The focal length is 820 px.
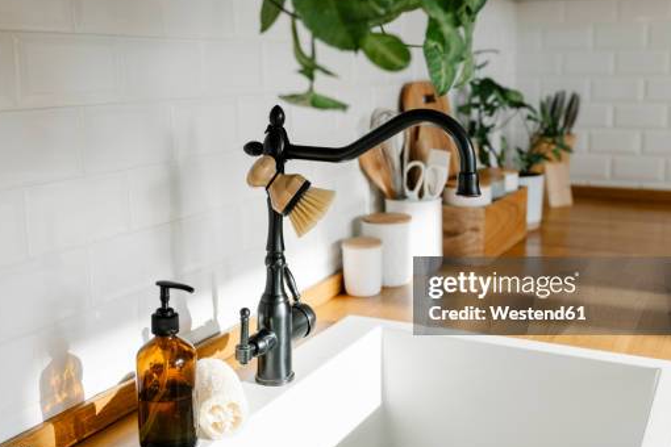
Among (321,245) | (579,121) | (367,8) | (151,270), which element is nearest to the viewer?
(367,8)

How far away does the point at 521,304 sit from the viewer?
140 centimetres

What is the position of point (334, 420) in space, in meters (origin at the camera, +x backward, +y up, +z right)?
(-1.08, -0.26, 0.00)

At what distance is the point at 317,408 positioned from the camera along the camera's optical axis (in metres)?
1.04

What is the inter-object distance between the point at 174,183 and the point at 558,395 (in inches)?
22.5

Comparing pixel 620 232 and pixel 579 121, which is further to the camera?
pixel 579 121

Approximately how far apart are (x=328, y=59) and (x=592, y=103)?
1357 millimetres

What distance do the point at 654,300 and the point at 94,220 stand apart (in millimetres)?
998

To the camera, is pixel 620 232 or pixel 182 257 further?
pixel 620 232

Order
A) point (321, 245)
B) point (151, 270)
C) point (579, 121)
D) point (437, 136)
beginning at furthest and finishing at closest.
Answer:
point (579, 121)
point (437, 136)
point (321, 245)
point (151, 270)

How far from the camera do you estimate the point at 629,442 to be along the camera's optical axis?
1032 millimetres

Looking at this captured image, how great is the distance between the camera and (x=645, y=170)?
8.09 ft

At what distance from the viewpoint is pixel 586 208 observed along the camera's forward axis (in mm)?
2345

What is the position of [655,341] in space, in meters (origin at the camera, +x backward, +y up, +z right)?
(-1.25, -0.18, 0.49)

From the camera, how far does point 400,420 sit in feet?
3.90

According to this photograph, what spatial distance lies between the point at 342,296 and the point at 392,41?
0.99 m

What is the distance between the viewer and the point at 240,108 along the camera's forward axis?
3.87 ft

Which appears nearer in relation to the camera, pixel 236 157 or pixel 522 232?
pixel 236 157

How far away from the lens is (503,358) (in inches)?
43.6

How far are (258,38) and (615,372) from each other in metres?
0.68

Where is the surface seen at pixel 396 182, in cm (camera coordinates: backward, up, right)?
(-165, 8, 12)

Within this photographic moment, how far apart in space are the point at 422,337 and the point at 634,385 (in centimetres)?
28

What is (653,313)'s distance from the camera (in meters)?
1.38
